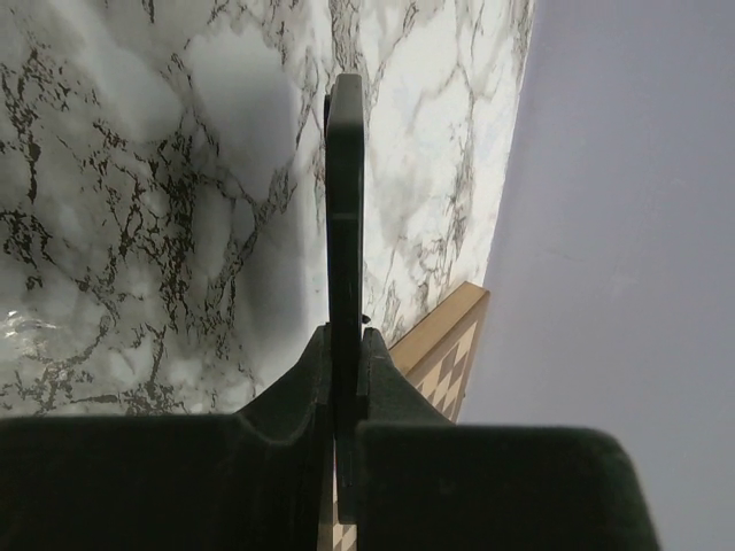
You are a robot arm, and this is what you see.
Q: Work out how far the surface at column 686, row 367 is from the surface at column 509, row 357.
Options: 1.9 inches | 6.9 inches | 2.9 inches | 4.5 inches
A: 6.9 inches
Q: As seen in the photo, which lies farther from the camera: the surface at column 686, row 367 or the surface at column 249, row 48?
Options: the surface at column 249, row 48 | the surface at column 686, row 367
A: the surface at column 686, row 367
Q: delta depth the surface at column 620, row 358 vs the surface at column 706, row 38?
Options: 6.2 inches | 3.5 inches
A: 6.2 inches
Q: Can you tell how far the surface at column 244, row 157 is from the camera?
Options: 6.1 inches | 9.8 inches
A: 6.1 inches
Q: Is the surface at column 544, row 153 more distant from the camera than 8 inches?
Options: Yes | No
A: Yes
